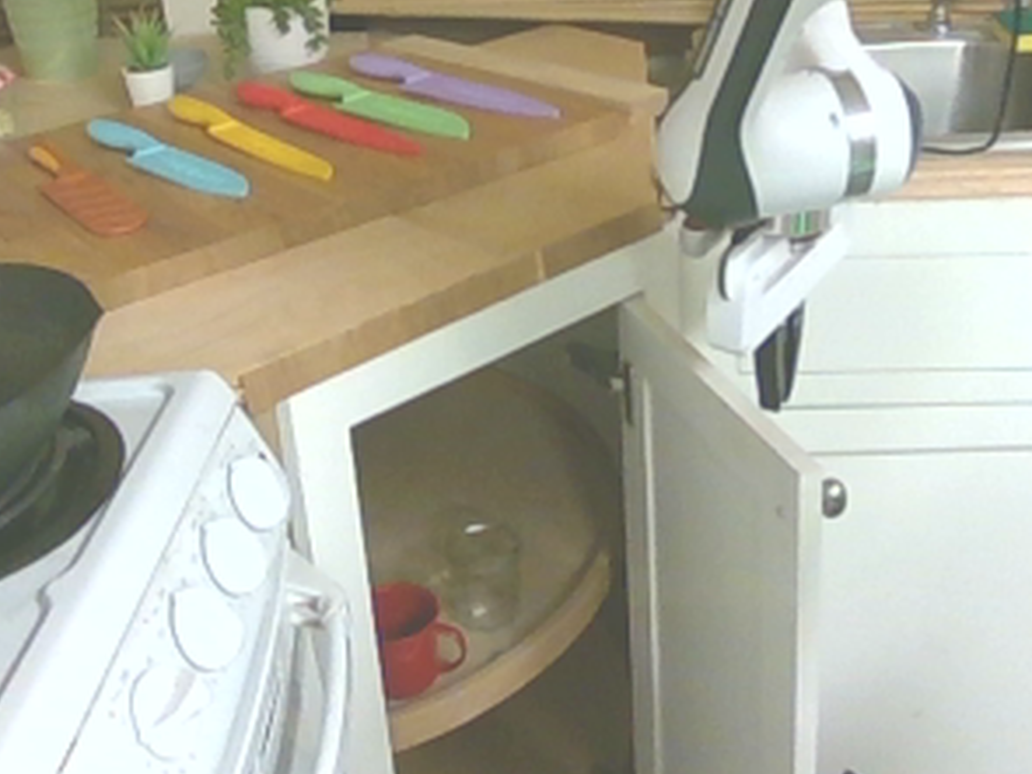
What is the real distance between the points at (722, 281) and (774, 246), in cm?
5.7
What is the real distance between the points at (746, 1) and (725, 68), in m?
0.046
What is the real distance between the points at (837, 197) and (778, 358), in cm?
21.9
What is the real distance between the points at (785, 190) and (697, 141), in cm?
7.0
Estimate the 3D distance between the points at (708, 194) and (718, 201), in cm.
0.8
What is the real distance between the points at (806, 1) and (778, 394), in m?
0.422
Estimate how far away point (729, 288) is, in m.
1.020
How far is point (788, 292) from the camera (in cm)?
108.0
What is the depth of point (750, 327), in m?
1.036
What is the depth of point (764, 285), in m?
1.046
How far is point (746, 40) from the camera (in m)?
0.835
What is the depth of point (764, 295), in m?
1.045
